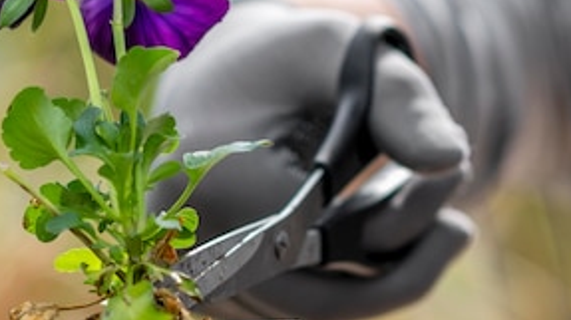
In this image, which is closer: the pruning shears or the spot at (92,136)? The spot at (92,136).
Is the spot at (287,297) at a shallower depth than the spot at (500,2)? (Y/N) Y.
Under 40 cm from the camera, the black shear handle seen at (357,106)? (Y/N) N.
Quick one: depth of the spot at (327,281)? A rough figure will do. 103 cm.
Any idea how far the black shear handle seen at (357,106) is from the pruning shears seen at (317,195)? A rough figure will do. 5 cm.
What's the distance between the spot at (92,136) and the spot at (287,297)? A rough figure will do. 31 cm.
